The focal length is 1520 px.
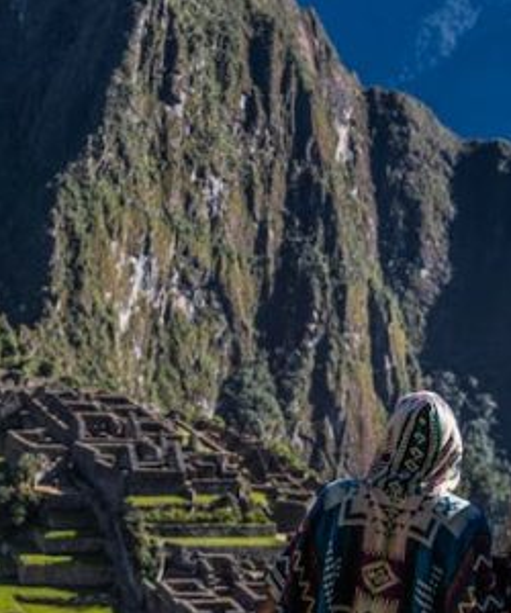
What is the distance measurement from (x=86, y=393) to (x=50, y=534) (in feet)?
73.3

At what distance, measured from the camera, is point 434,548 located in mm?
7114

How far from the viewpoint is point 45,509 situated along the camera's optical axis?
52.9 meters

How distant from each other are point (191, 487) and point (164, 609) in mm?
11004

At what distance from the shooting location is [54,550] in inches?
2011

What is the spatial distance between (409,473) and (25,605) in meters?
40.3

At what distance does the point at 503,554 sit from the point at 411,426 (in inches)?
31.1

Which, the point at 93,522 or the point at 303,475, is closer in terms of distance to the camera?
the point at 93,522

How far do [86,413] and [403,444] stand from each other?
58331 mm

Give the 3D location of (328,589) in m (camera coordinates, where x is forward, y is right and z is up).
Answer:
(7.33, 0.35, -1.38)

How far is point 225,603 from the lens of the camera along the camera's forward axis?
44849mm

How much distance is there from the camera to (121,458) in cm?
5709

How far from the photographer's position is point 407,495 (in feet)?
23.6

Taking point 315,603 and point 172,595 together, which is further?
point 172,595

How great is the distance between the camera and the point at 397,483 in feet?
23.6

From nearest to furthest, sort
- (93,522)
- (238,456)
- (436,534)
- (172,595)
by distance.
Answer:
(436,534) → (172,595) → (93,522) → (238,456)

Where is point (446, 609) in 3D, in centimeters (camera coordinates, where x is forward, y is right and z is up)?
(711, 90, -143)

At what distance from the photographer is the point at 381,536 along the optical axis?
721 cm

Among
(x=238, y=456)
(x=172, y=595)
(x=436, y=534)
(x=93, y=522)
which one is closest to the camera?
(x=436, y=534)

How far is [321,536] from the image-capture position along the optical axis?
740 cm

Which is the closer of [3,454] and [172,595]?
[172,595]

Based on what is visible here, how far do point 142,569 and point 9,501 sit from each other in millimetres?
6357

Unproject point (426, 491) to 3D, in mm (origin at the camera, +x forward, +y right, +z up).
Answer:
(7196, 813, -882)
